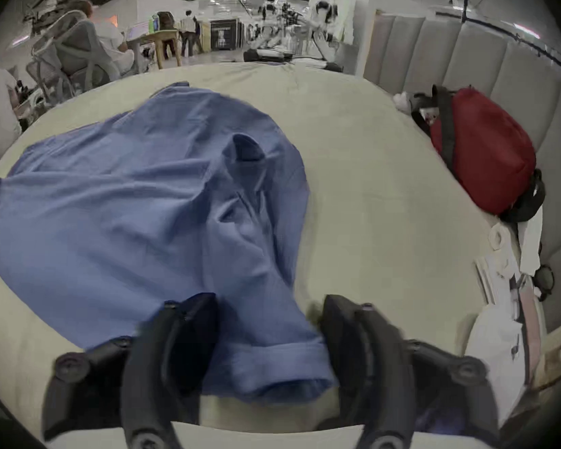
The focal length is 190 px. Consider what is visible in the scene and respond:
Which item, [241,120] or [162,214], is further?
[241,120]

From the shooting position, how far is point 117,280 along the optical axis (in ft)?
0.34

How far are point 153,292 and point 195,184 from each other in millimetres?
95

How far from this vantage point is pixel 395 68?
0.42m

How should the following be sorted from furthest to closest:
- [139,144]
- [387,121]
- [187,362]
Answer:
1. [387,121]
2. [139,144]
3. [187,362]

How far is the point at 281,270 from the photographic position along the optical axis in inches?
4.71

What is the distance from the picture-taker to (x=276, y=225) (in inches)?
5.51

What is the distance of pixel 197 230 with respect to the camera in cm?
13.4

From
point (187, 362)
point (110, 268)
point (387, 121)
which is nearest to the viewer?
point (187, 362)

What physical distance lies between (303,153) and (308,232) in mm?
102

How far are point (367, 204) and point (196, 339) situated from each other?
165 mm

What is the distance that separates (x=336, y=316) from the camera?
0.09 m

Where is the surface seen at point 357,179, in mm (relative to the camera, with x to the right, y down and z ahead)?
(79, -45, 184)

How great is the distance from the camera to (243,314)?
0.332ft

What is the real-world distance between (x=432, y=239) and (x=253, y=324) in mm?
173

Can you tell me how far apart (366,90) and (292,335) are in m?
0.63

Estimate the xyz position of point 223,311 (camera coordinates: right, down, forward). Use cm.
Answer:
(-3.3, 5.2, 10.5)

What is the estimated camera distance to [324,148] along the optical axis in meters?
0.21

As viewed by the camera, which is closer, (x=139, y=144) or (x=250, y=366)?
(x=250, y=366)

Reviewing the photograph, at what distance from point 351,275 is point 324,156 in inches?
5.26

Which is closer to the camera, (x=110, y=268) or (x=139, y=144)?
(x=110, y=268)

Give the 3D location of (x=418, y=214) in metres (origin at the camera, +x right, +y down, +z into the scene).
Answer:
(0.141, -0.008, 0.166)

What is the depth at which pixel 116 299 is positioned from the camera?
92 millimetres
